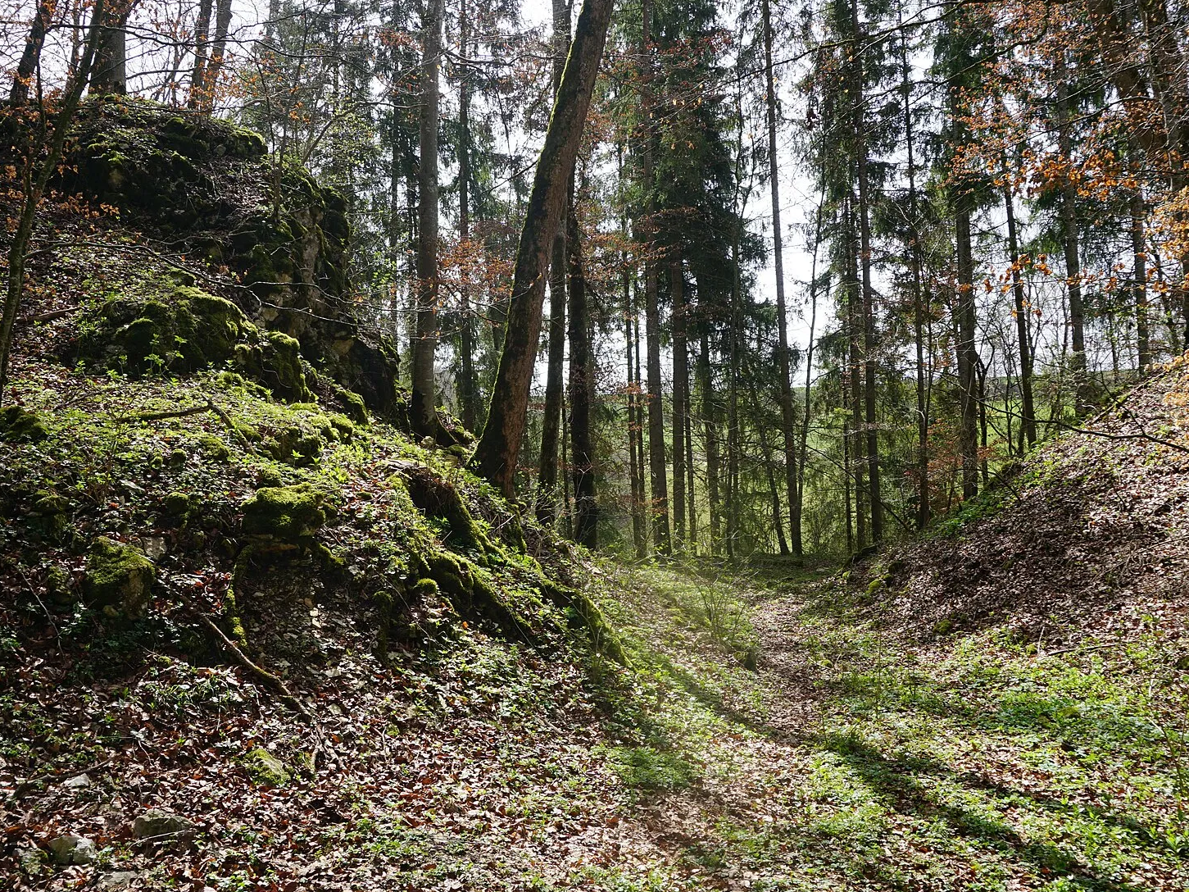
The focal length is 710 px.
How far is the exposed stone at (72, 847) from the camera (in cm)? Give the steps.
Edges: (48, 850), (96, 848)
Actual span: about 24.3 cm
Span in the image = sqrt((96 - 48)^2 + (850 - 848)^2) = 48 px
Depth = focal length * actual span / span in the image = 710 * 24.3 / 48 = 359.4 cm
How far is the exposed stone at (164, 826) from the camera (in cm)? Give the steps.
Edges: (131, 829), (196, 831)
Actual span: about 35.1 cm
Span in the image = sqrt((196 - 131)^2 + (831 - 829)^2) = 65 px
Depth = focal length * actual span / span in the image = 710 * 35.1 / 65 = 383.4 cm
